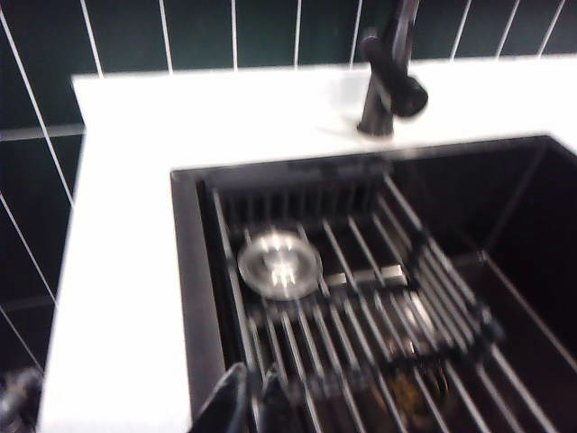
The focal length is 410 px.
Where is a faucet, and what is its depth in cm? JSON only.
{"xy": [389, 77], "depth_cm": 41.4}
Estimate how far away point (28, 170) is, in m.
0.52
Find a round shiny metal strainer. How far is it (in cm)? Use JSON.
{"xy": [279, 263], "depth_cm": 41.4}
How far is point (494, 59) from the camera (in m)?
0.61
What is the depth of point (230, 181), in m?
0.42
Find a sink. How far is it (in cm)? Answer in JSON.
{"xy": [186, 271], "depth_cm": 32.9}
